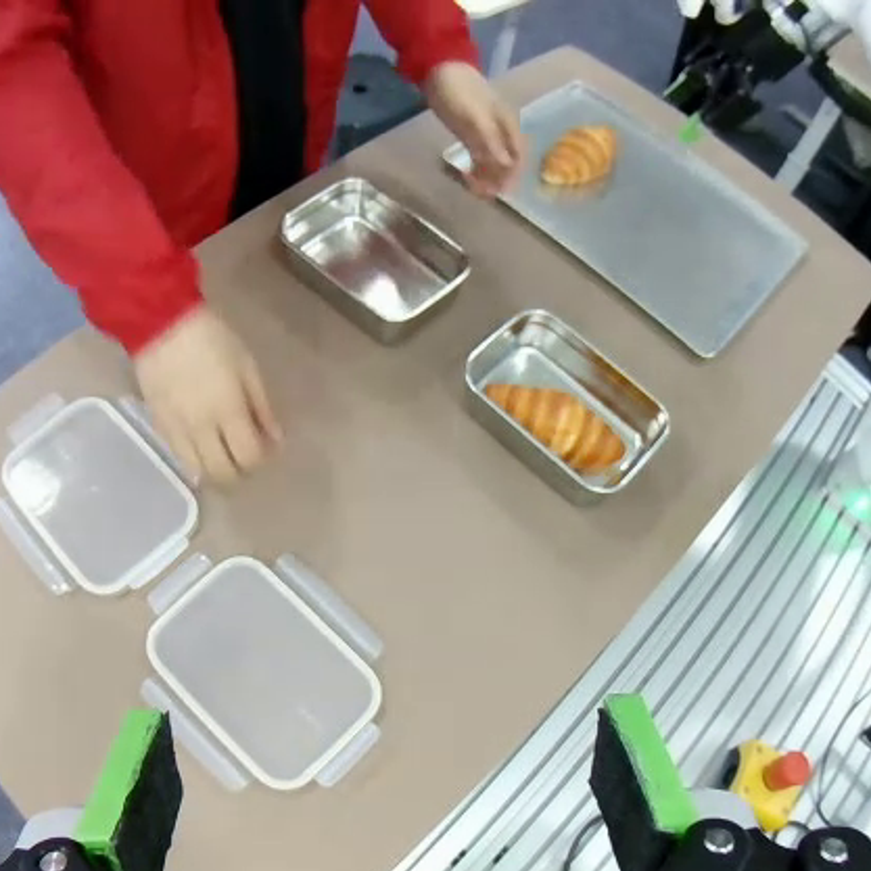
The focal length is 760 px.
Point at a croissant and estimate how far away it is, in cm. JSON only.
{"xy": [575, 433], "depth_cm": 69.2}
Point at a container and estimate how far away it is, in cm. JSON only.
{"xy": [533, 349], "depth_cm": 76.0}
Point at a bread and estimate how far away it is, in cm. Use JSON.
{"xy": [579, 161], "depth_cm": 84.8}
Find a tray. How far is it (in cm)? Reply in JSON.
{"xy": [667, 230], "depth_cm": 86.0}
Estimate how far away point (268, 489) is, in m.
0.69
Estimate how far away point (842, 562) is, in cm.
86.1
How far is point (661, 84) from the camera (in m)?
2.40
